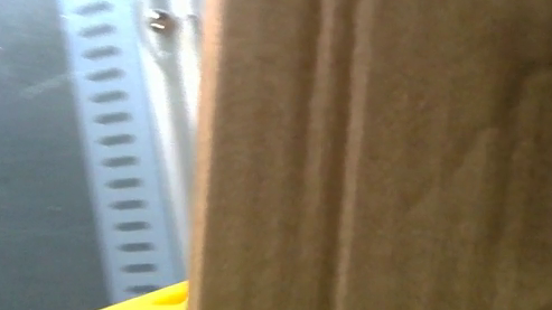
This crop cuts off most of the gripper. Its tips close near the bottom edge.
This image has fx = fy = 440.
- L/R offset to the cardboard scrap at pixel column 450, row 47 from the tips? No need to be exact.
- Estimate: 1 cm to the right.
